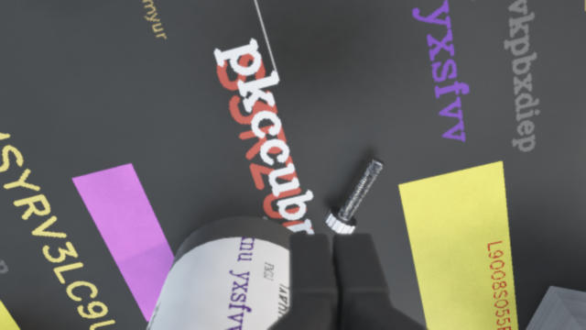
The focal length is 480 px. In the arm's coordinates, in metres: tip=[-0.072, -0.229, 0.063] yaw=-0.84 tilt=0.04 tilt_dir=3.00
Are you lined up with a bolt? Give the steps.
Bolt: pixel (344, 214)
Spot straight below the gripper: (315, 135)
Offset right in the picture ≈ 0.011 m
Offset up in the picture ≈ -0.028 m
Picture right, in the arm's axes = (cos(yaw), sin(yaw)) = (cos(-0.84), sin(-0.84)) = (0.667, -0.745)
Picture up, in the arm's axes = (-sin(yaw), cos(yaw)) = (0.745, 0.667)
Move = offset right · picture right + offset up · picture up = 0.011 · (0.667, -0.745) + (-0.028) · (0.745, 0.667) = (-0.014, -0.027) m
Target = tip + move = (-0.072, -0.229) + (-0.014, -0.027) = (-0.086, -0.256) m
Length of the move = √((-0.014)² + (-0.027)²) = 0.030 m
Lined up (within 0.02 m)? 0.030 ≥ 0.02, so no
